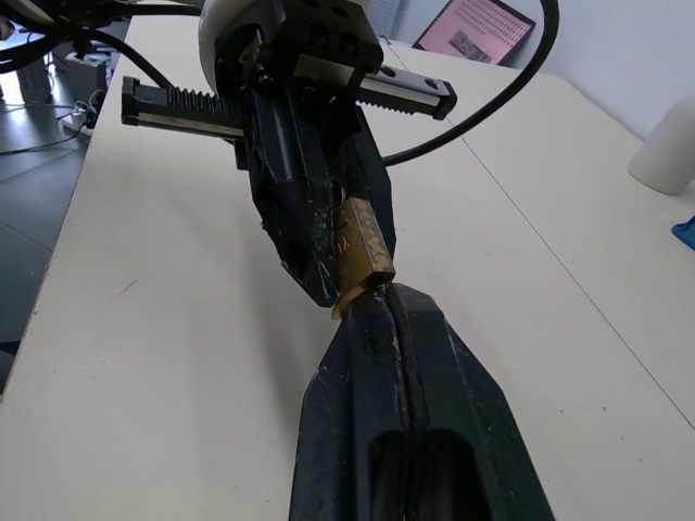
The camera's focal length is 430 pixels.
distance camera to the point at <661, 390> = 279 mm
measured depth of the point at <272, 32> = 117 mm
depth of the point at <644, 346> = 304 mm
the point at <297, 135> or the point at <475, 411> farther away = the point at <297, 135>
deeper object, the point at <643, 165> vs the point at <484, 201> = the point at <643, 165>
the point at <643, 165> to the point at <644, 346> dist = 308 mm
